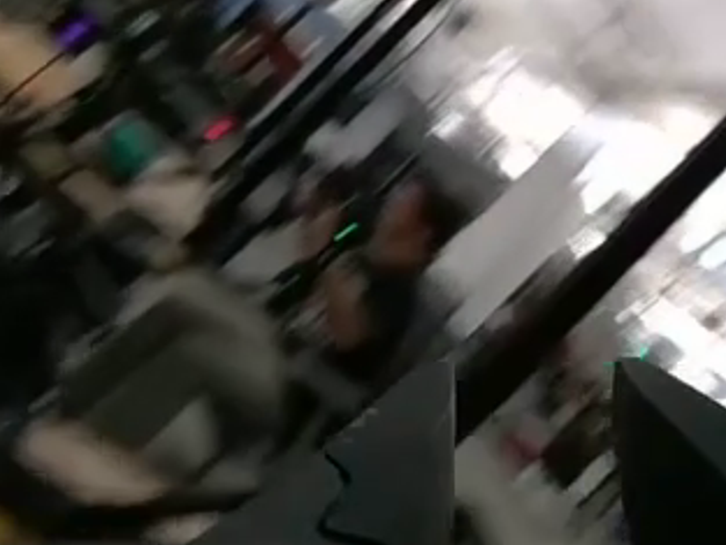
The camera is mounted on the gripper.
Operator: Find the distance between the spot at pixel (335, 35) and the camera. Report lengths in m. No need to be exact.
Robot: It's about 3.2 meters away.
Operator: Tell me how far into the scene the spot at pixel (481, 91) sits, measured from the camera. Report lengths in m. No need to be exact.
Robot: Approximately 3.0 meters.
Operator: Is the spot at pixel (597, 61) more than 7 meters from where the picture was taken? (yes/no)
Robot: no
